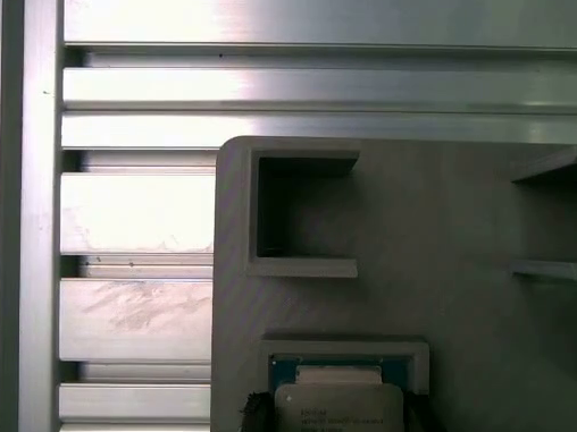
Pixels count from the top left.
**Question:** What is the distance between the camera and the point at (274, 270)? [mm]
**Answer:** 124 millimetres.

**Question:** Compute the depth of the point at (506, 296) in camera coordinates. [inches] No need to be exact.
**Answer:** 6 inches.

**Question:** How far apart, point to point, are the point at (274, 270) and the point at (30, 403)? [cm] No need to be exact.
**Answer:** 12 centimetres.

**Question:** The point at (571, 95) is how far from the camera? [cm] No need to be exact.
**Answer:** 17 centimetres.

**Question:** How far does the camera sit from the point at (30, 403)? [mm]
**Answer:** 170 millimetres.

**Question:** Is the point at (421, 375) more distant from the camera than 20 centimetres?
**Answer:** No.

